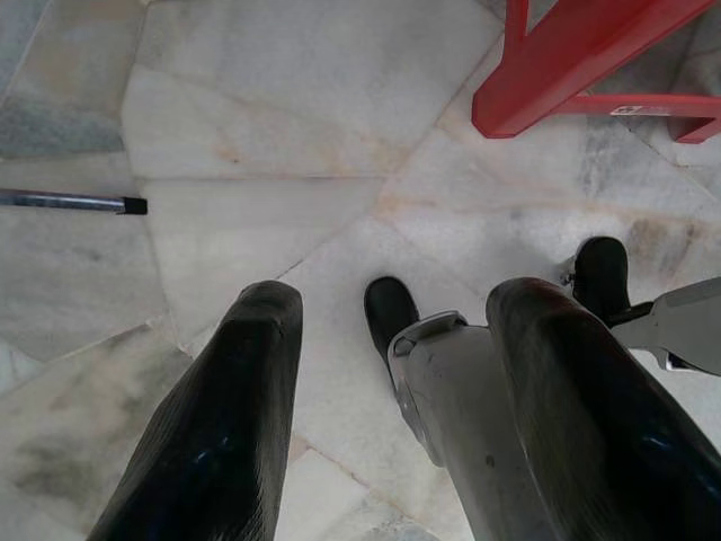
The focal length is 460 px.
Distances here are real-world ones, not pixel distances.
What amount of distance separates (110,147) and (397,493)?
24.57 inches

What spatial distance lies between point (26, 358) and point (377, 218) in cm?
52.3

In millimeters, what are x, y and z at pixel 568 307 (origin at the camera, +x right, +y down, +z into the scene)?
(36, 7, 81)

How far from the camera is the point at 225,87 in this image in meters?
0.621

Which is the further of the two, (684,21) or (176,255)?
(176,255)

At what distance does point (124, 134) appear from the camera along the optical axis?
619 millimetres

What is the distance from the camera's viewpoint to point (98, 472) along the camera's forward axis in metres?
0.647

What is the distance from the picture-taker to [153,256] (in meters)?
0.628

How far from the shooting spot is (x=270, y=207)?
632 millimetres

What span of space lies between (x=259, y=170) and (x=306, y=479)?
1.442 feet

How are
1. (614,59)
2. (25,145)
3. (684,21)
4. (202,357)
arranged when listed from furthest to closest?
1. (25,145)
2. (614,59)
3. (684,21)
4. (202,357)

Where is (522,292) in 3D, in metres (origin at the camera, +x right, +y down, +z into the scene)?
(0.031, 0.005, 0.092)

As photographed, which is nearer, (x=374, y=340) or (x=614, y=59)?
(x=614, y=59)

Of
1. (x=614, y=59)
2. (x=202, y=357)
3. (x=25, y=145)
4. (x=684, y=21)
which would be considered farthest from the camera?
(x=25, y=145)

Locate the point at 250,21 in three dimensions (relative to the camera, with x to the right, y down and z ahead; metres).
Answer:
(-0.155, -0.332, 0.617)

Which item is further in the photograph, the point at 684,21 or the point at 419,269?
the point at 419,269

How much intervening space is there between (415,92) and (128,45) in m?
0.389

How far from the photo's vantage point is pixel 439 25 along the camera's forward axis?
24.58 inches

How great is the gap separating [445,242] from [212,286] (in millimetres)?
329

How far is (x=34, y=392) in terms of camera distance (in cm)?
63.5

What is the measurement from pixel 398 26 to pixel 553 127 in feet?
0.836

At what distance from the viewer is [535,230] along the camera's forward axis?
0.647 metres

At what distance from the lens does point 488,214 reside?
64.4 centimetres
